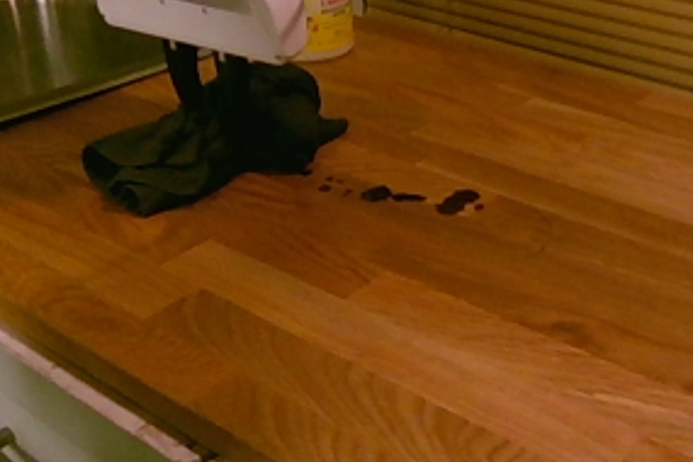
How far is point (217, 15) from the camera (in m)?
0.781
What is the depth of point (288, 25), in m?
0.760
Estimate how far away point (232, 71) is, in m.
0.814
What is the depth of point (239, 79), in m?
0.826
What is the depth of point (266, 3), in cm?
74.4
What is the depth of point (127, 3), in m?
0.819
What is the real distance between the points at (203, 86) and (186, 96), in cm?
1.7
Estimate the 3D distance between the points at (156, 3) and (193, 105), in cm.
9.5
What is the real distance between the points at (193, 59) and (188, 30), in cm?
3.9
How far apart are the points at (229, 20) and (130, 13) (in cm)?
11.0
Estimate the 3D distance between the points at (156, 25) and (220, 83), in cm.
7.0
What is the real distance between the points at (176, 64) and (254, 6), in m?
0.124
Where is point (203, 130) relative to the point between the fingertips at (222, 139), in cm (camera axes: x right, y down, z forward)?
-1.6, -0.8, -0.6
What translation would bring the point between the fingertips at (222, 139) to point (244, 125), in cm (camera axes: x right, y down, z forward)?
2.4, -1.2, -1.5
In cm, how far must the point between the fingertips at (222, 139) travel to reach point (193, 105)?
4.1
